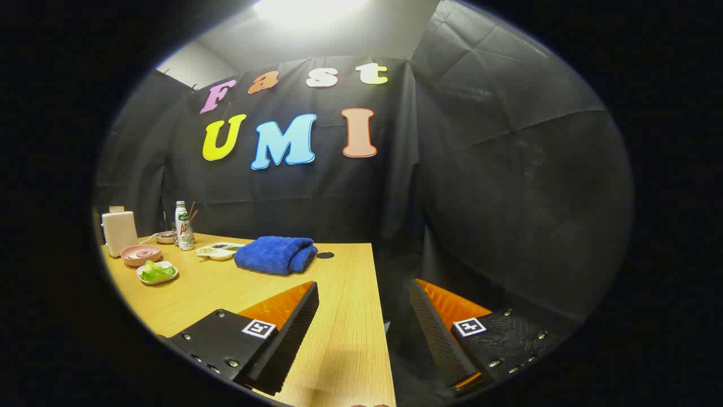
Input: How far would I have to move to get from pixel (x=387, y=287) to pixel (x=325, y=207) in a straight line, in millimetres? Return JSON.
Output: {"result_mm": 423}
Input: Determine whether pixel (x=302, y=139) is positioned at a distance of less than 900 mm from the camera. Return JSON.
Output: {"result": true}
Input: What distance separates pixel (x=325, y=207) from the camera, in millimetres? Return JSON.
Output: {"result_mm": 648}
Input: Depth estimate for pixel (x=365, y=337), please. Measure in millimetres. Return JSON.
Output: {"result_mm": 194}
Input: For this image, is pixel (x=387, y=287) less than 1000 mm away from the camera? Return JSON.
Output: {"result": true}
